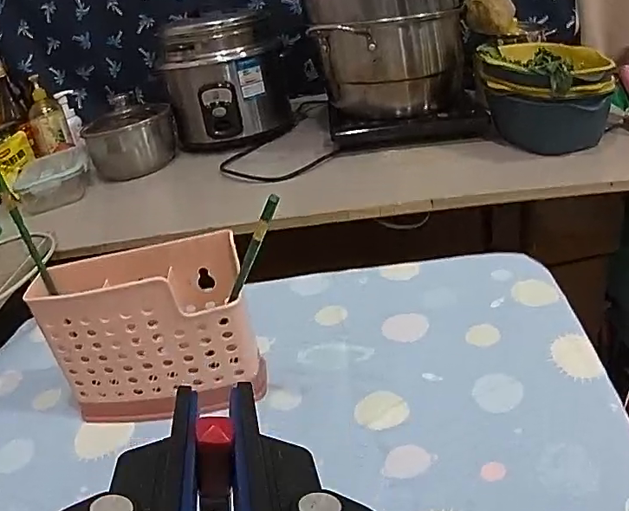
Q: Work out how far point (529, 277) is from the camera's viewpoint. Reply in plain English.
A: Depth: 0.584 m.
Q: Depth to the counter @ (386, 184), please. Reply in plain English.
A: Estimated at 0.789 m.
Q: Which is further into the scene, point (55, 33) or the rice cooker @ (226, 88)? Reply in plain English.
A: That would be point (55, 33).
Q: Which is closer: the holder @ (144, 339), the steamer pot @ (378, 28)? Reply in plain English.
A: I'd say the holder.
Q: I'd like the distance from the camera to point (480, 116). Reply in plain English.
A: Depth: 0.896 m.
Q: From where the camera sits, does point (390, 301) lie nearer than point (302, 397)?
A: no
